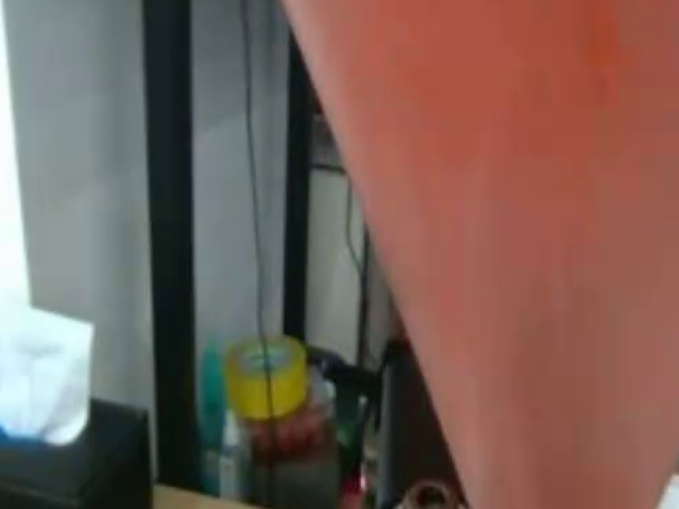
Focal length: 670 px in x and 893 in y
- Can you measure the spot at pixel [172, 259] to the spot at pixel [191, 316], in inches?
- The distance is about 2.6 inches.
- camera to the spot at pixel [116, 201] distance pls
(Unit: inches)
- 33.8 inches, roughly.
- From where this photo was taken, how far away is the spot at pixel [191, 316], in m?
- About 0.867 meters.
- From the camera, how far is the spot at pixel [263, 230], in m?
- That's 1.197 meters.
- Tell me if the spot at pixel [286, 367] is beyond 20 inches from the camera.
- Yes
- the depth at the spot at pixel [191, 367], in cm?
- It's roughly 88.2 centimeters from the lens.
